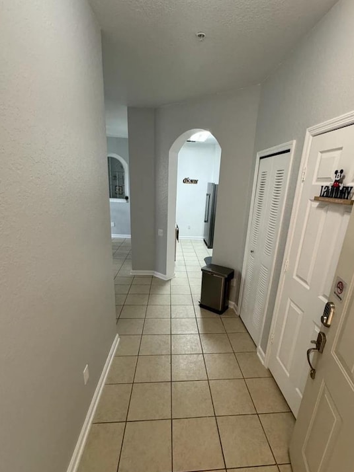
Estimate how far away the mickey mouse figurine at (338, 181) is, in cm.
119.0
